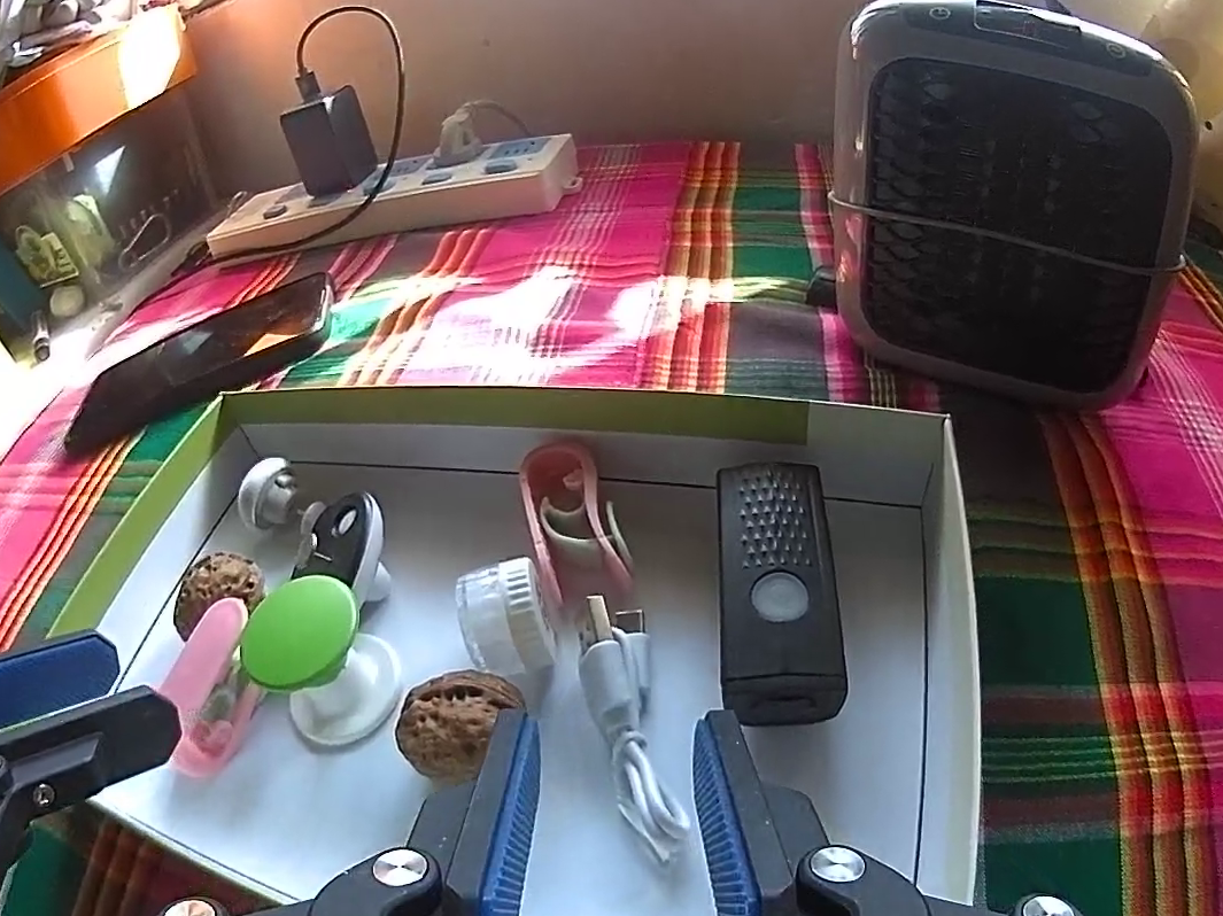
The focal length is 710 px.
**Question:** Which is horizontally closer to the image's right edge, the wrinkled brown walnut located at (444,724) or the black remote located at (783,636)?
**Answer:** the black remote

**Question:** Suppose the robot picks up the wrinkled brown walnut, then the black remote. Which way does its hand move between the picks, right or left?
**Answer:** right

